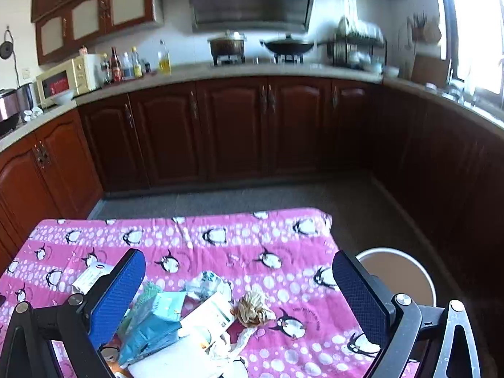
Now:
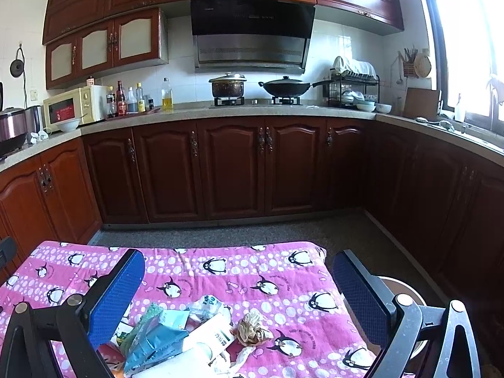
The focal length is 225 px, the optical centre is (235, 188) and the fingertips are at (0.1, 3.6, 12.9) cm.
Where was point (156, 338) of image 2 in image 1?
[148, 329]
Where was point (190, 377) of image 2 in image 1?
[186, 367]
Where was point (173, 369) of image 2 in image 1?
[169, 359]
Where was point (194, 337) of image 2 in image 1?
[191, 320]
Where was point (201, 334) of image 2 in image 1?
[199, 316]
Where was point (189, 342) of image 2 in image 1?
[186, 326]
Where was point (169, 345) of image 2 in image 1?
[162, 337]
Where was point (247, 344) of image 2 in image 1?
[248, 325]
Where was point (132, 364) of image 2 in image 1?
[126, 356]
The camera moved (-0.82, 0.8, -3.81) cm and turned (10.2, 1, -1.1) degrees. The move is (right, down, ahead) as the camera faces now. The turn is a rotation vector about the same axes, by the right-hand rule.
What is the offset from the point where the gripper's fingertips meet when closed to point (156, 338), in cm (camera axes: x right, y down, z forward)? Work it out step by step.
Match in image 1: (148, 329)
Lens distortion: large, but it mostly cancels out here
Corrected for the turn = (148, 329) rotated by (-10.2, -1, 1.1) degrees = (127, 392)
Disparity in y = 392 − 338 = 54 px
Pixels from centre = 392 − 188 = 204 px
Depth = (focal length × move down − pixels from centre × move ahead) / disparity = (225 × 0.8 − 204 × (-3.81)) / 54 = (180 − (-777.24)) / 54 = 957.24 / 54 = 17.7 cm
Right of the camera ≈ -7.9 cm
Down from the camera ≈ 14.9 cm
From the fingertips = (right, down, depth) − fingertips = (-7.9, 14.9, 17.7) − (0.1, 3.6, 12.9) = (-8.0, 11.3, 4.8) cm
Between the fingers? no
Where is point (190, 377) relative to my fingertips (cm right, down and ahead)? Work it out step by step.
Match in image 1: (186, 367)
Lens distortion: large, but it mostly cancels out here
Corrected for the turn = (186, 367) rotated by (-10.2, -1, 1.1) degrees = (168, 444)
Disparity in y = 444 − 377 = 67 px
Pixels from centre = 444 − 188 = 256 px
Depth = (focal length × move down − pixels from centre × move ahead) / disparity = (225 × 0.8 − 256 × (-3.81)) / 67 = (180 − (-975.36)) / 67 = 1155.36 / 67 = 17.2 cm
Right of the camera ≈ -4.8 cm
Down from the camera ≈ 19.9 cm
From the fingertips = (right, down, depth) − fingertips = (-4.8, 19.9, 17.2) − (0.1, 3.6, 12.9) = (-4.9, 16.3, 4.3) cm
Between the fingers? no
